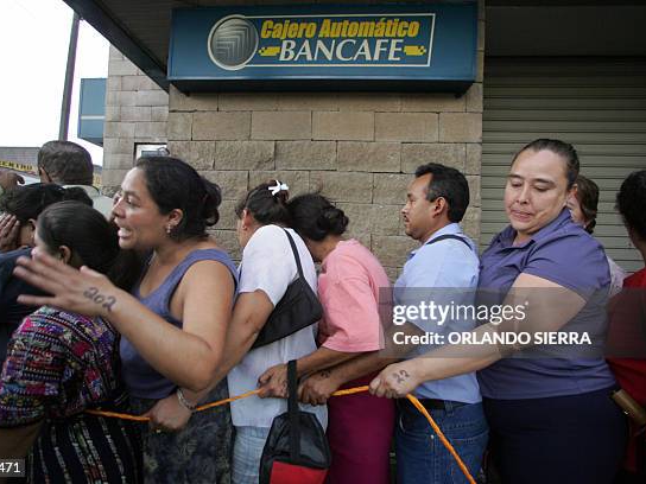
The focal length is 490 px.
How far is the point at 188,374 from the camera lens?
1.27 meters

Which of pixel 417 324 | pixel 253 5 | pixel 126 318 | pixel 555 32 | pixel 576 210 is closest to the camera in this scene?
pixel 126 318

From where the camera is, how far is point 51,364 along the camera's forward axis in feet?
4.70

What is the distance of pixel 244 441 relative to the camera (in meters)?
1.74

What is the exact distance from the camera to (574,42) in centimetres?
438

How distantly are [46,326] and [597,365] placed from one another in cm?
179

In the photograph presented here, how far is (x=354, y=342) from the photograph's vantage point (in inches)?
70.7

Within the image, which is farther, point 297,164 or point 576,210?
point 297,164

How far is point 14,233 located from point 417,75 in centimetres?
262

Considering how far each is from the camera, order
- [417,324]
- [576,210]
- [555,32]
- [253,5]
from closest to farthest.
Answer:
[417,324]
[576,210]
[253,5]
[555,32]

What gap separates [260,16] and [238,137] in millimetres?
883

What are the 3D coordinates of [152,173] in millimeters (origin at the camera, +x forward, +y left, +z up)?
(1579, 554, 222)

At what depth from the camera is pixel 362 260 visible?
1.97 m

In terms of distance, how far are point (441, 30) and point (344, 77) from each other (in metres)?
0.73

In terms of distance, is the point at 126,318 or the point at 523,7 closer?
the point at 126,318

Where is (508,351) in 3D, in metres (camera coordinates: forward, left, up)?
(1.67, -0.63, -0.37)

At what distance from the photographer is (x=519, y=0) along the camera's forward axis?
376 cm

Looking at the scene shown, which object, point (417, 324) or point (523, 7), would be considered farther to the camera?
point (523, 7)

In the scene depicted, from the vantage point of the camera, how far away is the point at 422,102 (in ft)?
11.8

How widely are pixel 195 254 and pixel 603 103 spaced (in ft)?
14.9

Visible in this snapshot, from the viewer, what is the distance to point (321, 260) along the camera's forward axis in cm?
228

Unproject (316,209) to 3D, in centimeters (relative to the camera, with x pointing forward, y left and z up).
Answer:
(220, 3, 15)

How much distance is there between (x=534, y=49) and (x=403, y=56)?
187 cm
